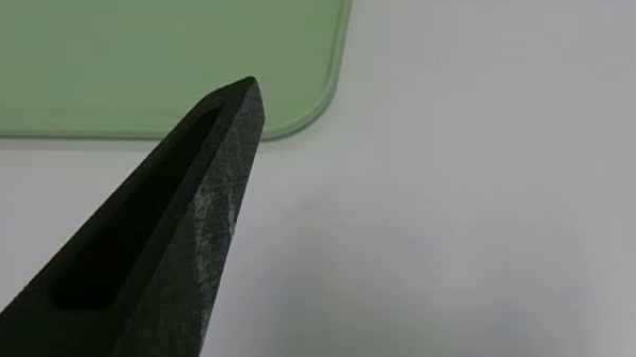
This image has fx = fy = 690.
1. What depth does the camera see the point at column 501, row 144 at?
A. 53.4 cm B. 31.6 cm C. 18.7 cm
B. 31.6 cm
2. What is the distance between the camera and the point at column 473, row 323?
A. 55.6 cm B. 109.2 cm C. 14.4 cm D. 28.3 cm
D. 28.3 cm
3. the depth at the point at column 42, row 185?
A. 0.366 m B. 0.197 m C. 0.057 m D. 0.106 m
A. 0.366 m
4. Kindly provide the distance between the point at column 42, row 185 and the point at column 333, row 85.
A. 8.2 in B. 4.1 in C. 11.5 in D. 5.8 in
D. 5.8 in
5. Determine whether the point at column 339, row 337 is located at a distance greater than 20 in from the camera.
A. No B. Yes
A. No
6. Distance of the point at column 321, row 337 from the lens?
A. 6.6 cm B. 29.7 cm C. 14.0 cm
B. 29.7 cm
